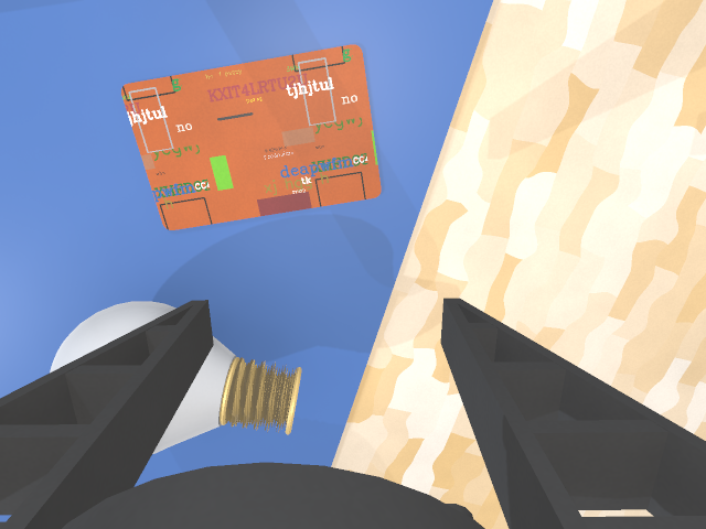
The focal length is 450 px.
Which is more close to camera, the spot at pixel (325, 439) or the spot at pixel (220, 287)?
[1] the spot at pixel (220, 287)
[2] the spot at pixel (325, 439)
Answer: 1
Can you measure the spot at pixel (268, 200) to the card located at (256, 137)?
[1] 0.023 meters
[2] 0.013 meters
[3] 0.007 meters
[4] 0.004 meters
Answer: 1
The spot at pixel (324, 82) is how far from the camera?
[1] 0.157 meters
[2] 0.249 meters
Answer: 1
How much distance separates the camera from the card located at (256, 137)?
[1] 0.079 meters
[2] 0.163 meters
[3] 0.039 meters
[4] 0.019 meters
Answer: 2
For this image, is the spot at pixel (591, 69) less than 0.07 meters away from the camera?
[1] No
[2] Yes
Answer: 1
